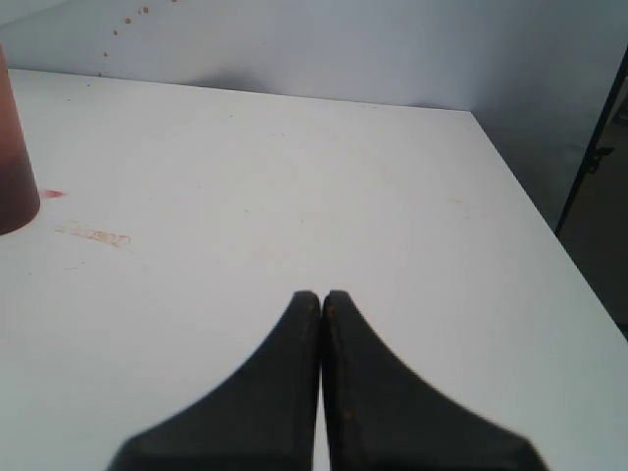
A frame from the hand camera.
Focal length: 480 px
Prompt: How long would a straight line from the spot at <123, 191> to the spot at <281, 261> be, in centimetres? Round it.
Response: About 18 centimetres, straight-line.

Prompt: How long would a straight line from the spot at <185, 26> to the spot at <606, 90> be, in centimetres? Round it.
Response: About 59 centimetres, straight-line.

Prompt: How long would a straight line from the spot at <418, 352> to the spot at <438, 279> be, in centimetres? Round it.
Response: About 9 centimetres, straight-line.

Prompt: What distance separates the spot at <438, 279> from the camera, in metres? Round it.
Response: 0.40 metres.

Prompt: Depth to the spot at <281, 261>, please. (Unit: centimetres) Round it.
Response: 40 centimetres from the camera.

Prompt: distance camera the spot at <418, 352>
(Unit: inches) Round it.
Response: That's 13 inches.

